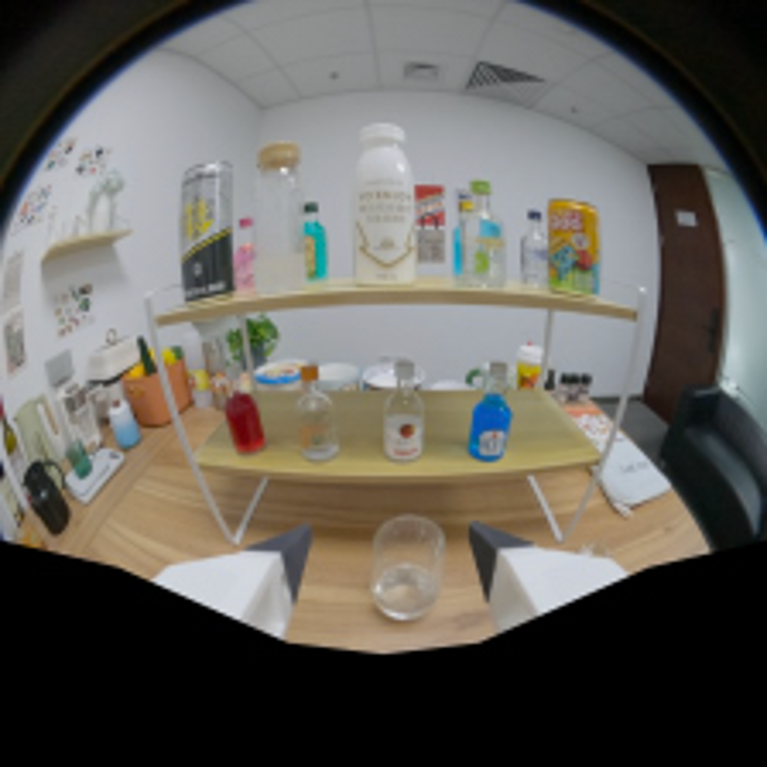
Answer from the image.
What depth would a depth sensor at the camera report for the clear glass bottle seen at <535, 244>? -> ~29.2 centimetres.
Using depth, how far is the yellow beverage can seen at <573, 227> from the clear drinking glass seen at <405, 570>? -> ~32.3 centimetres.
